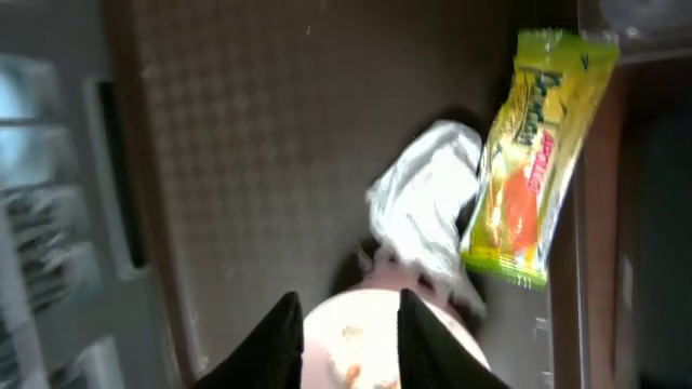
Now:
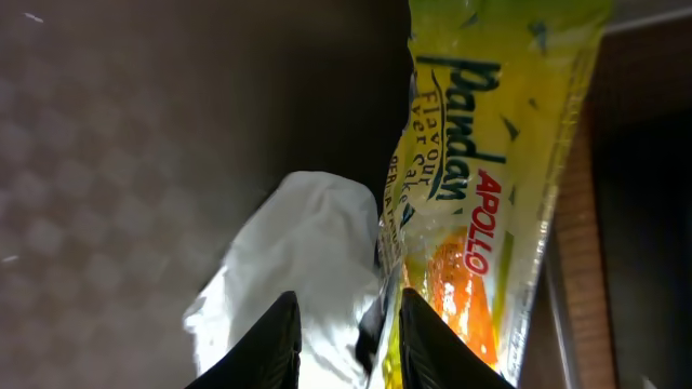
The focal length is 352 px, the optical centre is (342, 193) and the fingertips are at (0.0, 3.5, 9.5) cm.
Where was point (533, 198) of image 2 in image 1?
[569, 147]
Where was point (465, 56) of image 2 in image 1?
[544, 68]
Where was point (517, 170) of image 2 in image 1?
[564, 131]
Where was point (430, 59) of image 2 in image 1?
[525, 69]
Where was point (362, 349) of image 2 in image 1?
[459, 223]
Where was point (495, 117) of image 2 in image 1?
[556, 101]
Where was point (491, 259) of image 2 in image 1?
[543, 183]
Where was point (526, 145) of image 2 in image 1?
[570, 118]
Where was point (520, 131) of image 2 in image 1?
[568, 110]
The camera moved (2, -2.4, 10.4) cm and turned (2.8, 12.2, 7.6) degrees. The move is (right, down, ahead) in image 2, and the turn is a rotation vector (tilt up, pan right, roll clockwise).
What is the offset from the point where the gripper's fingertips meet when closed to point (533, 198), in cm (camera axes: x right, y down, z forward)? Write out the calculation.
Same point in image 1: (569, 147)
Lens distortion: small
Without the rotation = (569, 147) rotated by (-2.8, -12.2, -7.6) degrees = (468, 146)
Shift in x = 468 − 533 = -65 px
Pixels from centre = 468 − 342 = 126 px
Depth = (focal length × move right − pixels from centre × move ahead) / shift = (352 × 2 − 126 × 10.4) / (-65) = (704 − 1310.4) / (-65) = -606.4 / (-65) = 9.3 cm
Right of the camera = (x − centre x) × depth / focal length = (533 − 342) × 9.3 / 352 = 5.0 cm
Down from the camera = (y − centre y) × depth / focal length = (198 − 193) × 9.3 / 352 = 0.1 cm
From the fingertips = (right, down, depth) − fingertips = (5.0, 0.1, 9.3) − (0.0, 3.5, 9.5) = (5.0, -3.4, -0.2) cm
Would closing now pinch that exact spot? no
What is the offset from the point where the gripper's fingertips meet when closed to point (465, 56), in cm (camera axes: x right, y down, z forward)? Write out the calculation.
Same point in image 1: (544, 68)
Lens distortion: small, but the shift is too small to rely on once the turn is undone
Estimated depth ≈ 8.8 cm
Right of the camera = (x − centre x) × depth / focal length = (465 − 342) × 8.8 / 352 = 3.1 cm
Down from the camera = (y − centre y) × depth / focal length = (56 − 193) × 8.8 / 352 = -3.4 cm
From the fingertips = (right, down, depth) − fingertips = (3.1, -3.4, 8.8) − (0.0, 3.5, 9.5) = (3.1, -6.9, -0.7) cm
Would closing now pinch that exact spot? no
